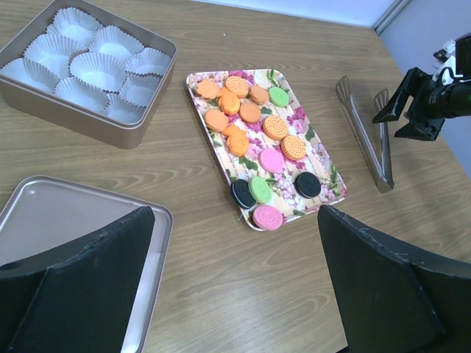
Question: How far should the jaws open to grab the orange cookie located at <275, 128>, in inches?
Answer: 2in.

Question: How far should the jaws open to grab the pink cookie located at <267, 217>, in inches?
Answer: 2in.

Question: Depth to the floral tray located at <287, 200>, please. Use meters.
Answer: 0.47m.

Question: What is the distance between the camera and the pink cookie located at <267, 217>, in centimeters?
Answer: 43cm.

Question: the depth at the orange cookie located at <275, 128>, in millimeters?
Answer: 516mm.

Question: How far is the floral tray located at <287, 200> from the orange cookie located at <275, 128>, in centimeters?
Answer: 13cm.

